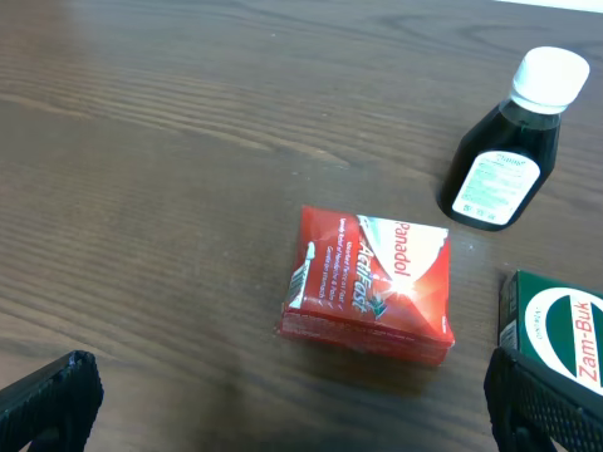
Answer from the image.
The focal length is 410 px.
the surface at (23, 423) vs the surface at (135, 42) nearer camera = surface at (23, 423)
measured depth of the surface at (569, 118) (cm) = 36.2
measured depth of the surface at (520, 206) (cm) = 25.7
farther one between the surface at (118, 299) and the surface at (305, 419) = surface at (118, 299)
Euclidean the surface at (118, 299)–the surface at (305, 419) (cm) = 12.4
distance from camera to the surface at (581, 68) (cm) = 20.3
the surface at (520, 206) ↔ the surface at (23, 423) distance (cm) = 26.7
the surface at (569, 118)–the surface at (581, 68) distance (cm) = 18.7
